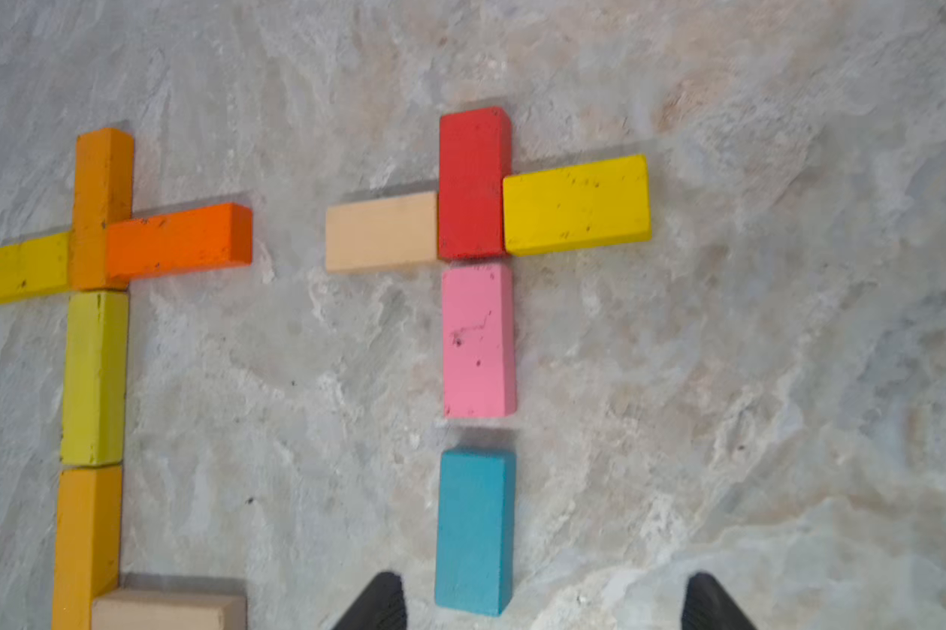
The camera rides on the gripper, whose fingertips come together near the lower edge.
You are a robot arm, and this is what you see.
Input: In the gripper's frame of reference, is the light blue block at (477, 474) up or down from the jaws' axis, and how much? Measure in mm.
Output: down by 63 mm
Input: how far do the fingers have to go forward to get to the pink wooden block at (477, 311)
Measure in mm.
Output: approx. 132 mm
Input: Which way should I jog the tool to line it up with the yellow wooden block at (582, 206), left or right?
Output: right
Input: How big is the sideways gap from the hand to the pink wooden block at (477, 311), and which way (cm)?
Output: left by 3.2 cm
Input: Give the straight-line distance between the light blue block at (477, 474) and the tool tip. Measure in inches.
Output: approx. 4.8 in
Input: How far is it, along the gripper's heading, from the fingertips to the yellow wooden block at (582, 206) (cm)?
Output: approx. 14.2 cm
